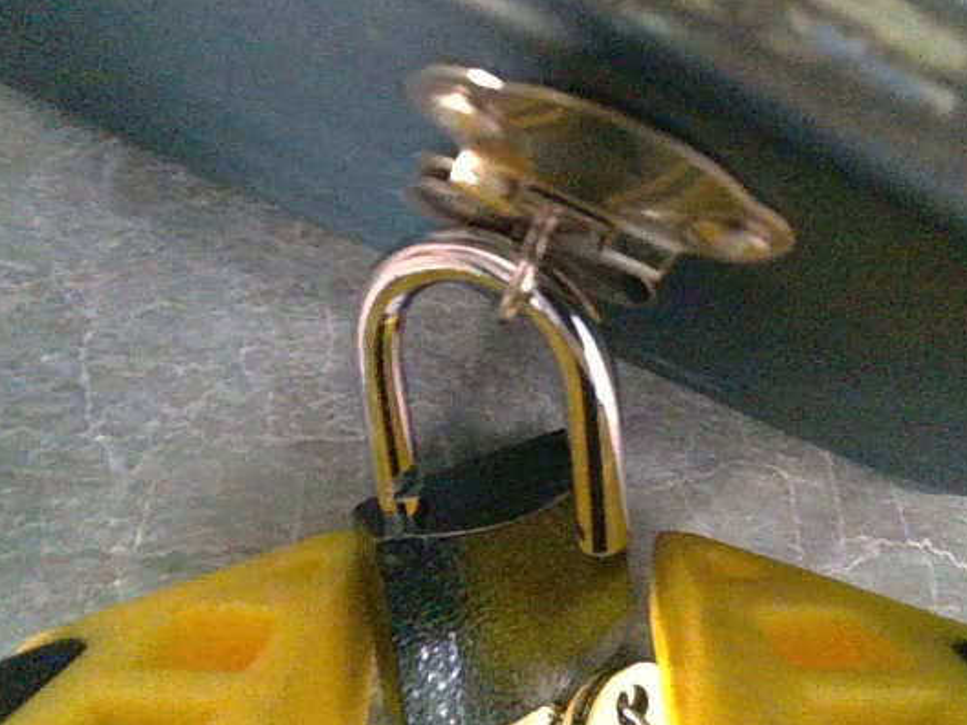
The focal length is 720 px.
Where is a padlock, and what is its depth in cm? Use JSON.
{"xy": [495, 559], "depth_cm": 7.5}
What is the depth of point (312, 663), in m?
0.065
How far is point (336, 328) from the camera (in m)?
0.098
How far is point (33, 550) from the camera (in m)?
0.087
